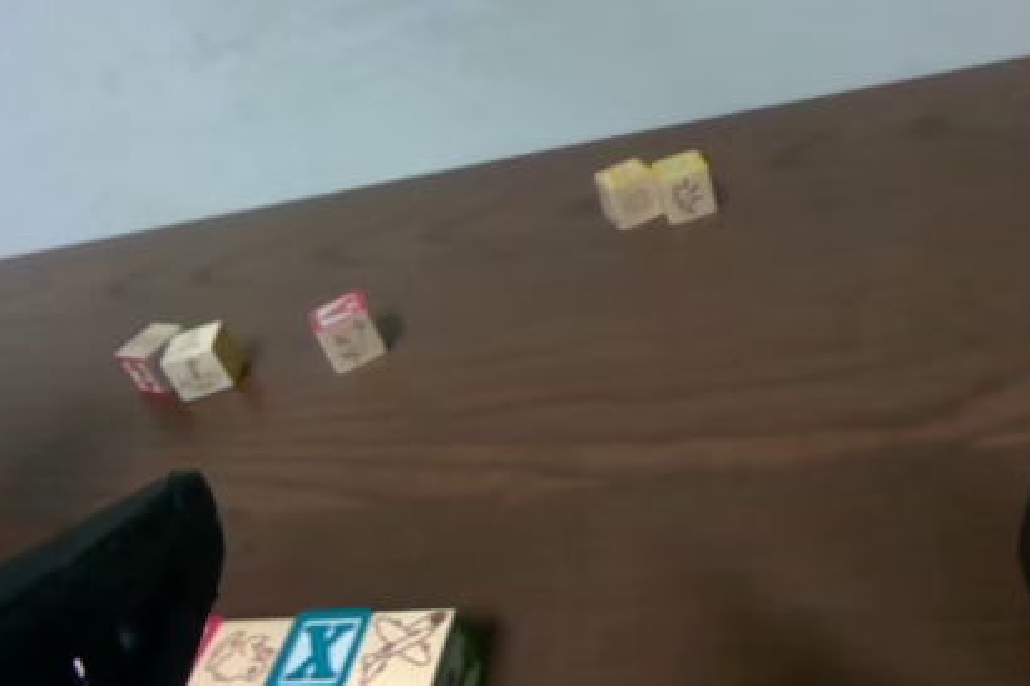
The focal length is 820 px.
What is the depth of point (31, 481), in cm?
43.8
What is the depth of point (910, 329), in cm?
35.8
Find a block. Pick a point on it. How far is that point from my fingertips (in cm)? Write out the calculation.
Where the fingertips would meet: at (602, 537), depth ≈ 9.5 cm
Block: at (680, 171), depth ≈ 47.5 cm
Ahead = object depth − fingertip depth = 47.5 − 9.5 = 38.0 cm
Right of the fingertips ≈ 4.5 cm
Down from the fingertips ≈ -7.4 cm
Total distance = √(ahead² + right² + down²) = √(38.0² + 4.5² + (-7.4)²) = 39.0 cm
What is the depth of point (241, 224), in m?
0.675
